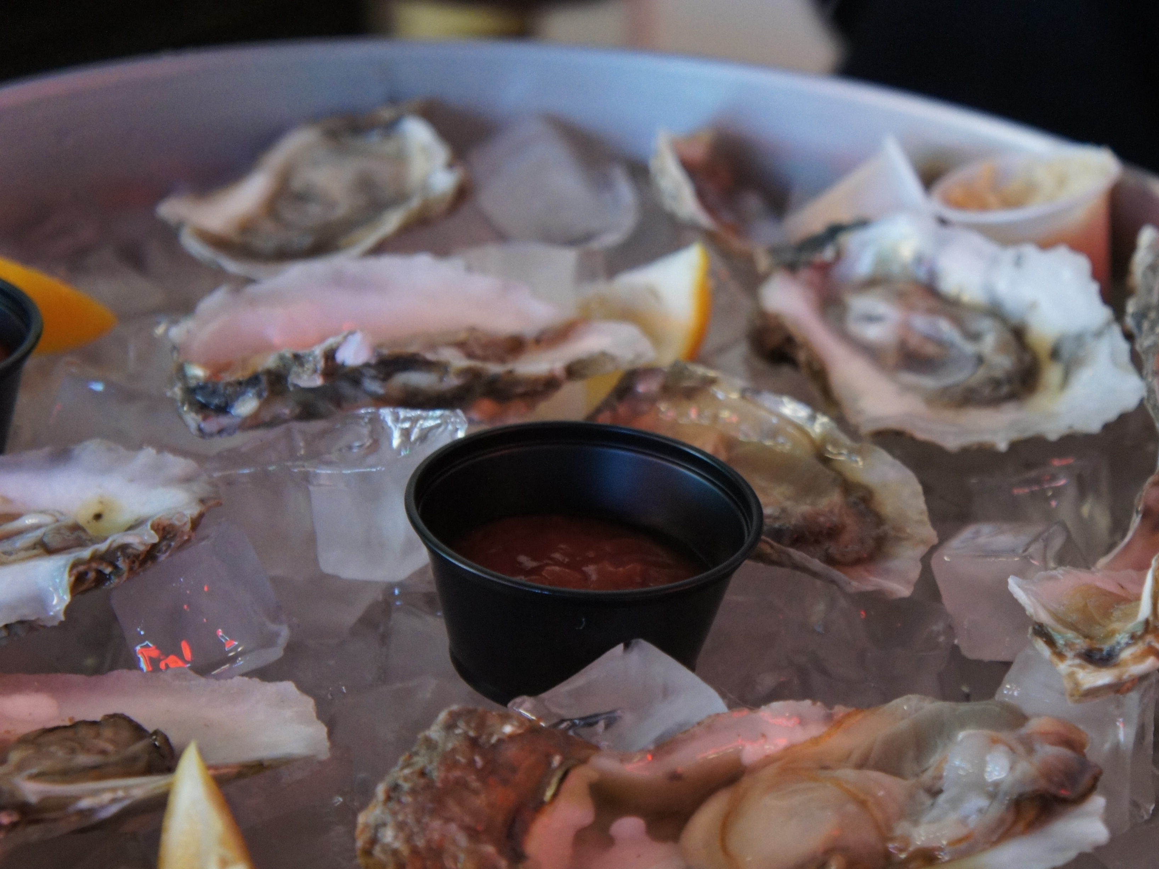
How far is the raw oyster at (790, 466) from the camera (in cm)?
54.6
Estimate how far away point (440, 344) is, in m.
0.553
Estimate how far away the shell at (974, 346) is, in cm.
58.8
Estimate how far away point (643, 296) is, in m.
0.579
